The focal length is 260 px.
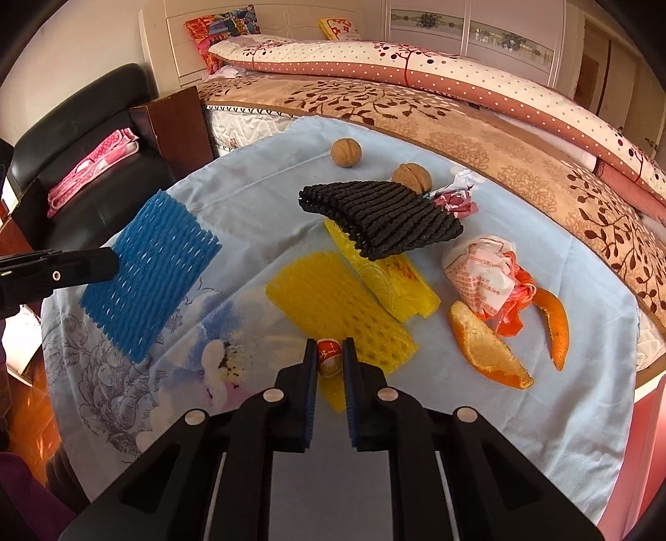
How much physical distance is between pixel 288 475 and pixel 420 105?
570mm

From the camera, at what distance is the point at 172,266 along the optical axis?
0.395 ft

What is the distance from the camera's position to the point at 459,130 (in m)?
0.334

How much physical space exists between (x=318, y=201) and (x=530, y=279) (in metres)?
0.141

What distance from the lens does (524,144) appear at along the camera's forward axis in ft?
1.037

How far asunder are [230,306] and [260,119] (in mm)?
618

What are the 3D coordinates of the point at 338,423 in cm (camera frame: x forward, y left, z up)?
(11.7, -0.4, -7.1)

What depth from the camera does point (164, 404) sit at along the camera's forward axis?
0.380ft

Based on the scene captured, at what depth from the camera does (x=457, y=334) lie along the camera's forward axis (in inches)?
5.35

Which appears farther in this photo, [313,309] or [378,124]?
[378,124]

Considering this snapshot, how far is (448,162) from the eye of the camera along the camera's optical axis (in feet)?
0.822

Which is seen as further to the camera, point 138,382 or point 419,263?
point 419,263

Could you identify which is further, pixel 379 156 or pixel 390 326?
pixel 379 156

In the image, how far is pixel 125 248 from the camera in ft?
0.360

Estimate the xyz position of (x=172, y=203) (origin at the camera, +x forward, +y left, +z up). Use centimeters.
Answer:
(12.3, 9.2, 4.6)

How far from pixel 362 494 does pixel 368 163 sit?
0.940 ft

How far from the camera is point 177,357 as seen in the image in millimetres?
135

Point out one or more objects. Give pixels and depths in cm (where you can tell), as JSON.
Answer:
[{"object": "small red-and-white wrapper", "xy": [329, 358], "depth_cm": 11.5}, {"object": "crumpled paper wrapper", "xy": [483, 272], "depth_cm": 12.5}, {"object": "light blue cloth", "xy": [258, 195], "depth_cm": 22.8}, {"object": "black foam net", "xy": [385, 218]}, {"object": "yellow foam fruit net", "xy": [339, 310]}]
